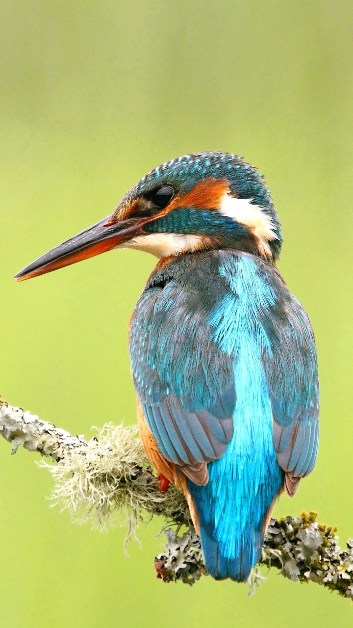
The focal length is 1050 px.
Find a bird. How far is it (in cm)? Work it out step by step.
Position in the image: (214, 346)
Endpoints: (179, 157), (248, 575)
Size in the image = sqrt((248 - 179)^2 + (575 - 157)^2) = 424 px
True size ≈ 12.4 cm
Depth = focal length * true size / size in the image = 1050 * 12.4 / 424 = 30.7 cm
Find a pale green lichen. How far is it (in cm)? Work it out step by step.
Position in the image: (114, 482)
Endpoints: (41, 462), (187, 507)
Size in the image = sqrt((187 - 41)^2 + (507 - 462)^2) = 153 px
True size ≈ 4.6 cm
Depth = focal length * true size / size in the image = 1050 * 4.6 / 153 = 31.6 cm
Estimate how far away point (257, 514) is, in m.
0.282
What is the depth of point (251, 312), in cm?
31.2
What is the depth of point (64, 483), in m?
0.313
